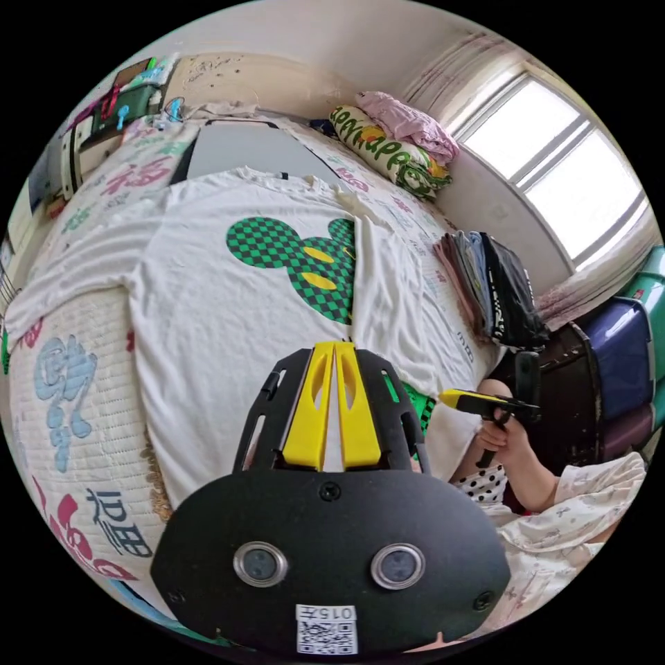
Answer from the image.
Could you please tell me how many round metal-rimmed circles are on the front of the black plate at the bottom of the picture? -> There are two round metal-rimmed circles.
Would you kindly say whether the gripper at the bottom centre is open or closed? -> It looks closed.
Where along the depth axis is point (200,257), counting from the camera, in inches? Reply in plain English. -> 11.9 in, roughly.
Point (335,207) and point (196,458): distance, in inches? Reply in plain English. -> Just about 28.3 in.
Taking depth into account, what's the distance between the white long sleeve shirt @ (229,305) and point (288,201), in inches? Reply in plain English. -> The distance is about 15.0 in.
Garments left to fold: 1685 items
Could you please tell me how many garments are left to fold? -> 1685 items
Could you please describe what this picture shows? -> A wide-angle view from a black and yellow gripper shows a white shirt with a green and black checkered design spread out on a bed, with folded clothes, a window and a person's hand holding another device nearby.
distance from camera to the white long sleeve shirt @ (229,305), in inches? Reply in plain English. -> Estimated at 11.7 in.
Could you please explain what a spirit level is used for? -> A spirit level is used to check whether a surface is perfectly horizontal or vertical.
